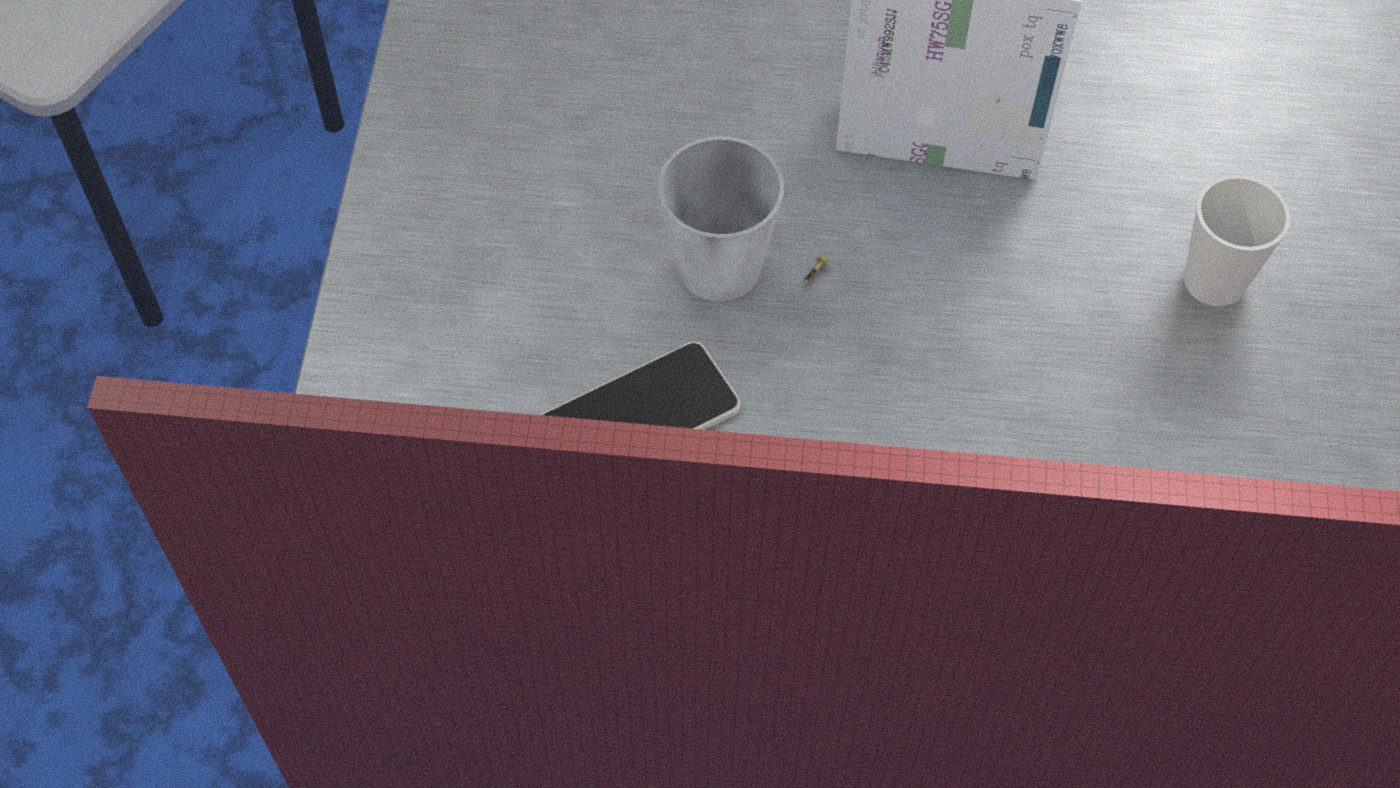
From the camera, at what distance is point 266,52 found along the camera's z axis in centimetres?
272.7

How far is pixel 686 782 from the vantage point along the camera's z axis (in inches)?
56.60

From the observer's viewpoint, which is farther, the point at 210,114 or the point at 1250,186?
the point at 210,114

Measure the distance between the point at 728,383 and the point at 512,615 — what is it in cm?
28.5

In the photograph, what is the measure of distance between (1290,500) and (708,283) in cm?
54.0

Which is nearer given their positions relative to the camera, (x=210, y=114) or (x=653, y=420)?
(x=653, y=420)

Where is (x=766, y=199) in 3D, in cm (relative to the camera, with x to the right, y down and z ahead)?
(4.9, -14.4, 142.0)

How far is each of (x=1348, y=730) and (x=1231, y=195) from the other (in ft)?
1.34

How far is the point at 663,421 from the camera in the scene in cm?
138.9

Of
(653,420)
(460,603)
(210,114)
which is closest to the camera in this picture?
(460,603)

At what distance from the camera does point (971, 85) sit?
143.1cm

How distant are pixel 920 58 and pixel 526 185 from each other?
0.32 metres

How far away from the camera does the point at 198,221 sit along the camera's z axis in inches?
101.40

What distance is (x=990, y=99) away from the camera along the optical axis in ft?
4.73

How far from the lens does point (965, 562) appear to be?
1079 mm

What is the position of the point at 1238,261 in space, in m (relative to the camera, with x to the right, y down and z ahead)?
(0.389, -0.096, 1.388)

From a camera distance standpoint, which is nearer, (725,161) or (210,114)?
(725,161)

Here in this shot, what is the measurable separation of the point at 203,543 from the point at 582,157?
502 millimetres

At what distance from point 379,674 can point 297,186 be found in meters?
1.42

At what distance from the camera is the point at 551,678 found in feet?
4.22

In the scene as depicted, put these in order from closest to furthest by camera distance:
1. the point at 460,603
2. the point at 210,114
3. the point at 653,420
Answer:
the point at 460,603 < the point at 653,420 < the point at 210,114

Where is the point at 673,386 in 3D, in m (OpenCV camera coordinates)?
(-0.019, -0.005, 1.404)

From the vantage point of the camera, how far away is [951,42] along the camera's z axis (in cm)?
139.6
